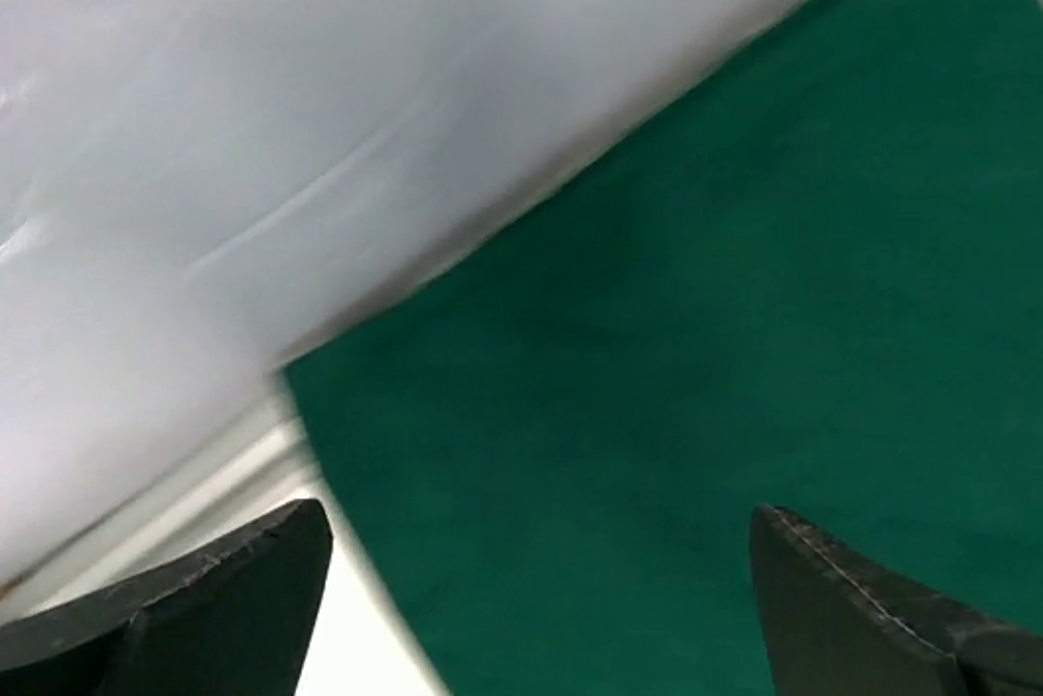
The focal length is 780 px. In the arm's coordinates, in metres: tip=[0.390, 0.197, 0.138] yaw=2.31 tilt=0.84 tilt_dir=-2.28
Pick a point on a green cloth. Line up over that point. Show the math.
Green cloth: pixel (878, 290)
Going straight down, the gripper lands at: (597, 463)
Error right in the image ≈ 0.094 m
Error up in the image ≈ 0.059 m
Image right, in the arm's axes = (cos(yaw), sin(yaw)) = (cos(2.31), sin(2.31)) = (-0.674, 0.739)
Image up, in the arm's axes = (-sin(yaw), cos(yaw)) = (-0.739, -0.674)
Move = error right × image right + error up × image up = 0.094 × (-0.674, 0.739) + 0.059 × (-0.739, -0.674) = (-0.107, 0.030) m
Target = tip + move = (0.390, 0.197) + (-0.107, 0.030) = (0.283, 0.227) m
Length of the move = √((-0.107)² + 0.030²) = 0.111 m
Lined up to begin with (within 0.02 m)? 0.111 ≥ 0.02, so no
